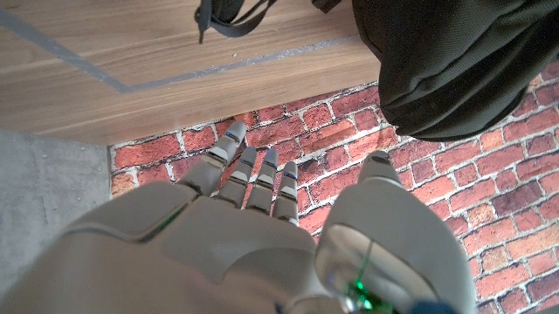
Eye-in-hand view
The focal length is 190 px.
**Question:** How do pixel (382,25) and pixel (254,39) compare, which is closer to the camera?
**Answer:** I'd say pixel (382,25).

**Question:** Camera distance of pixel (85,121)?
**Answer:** Depth: 373 millimeters.

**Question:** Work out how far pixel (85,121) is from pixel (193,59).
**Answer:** They're about 271 millimeters apart.

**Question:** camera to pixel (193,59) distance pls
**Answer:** Roughly 287 millimeters.

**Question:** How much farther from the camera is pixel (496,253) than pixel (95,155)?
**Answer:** Pixel (496,253) is 149 millimeters farther back.

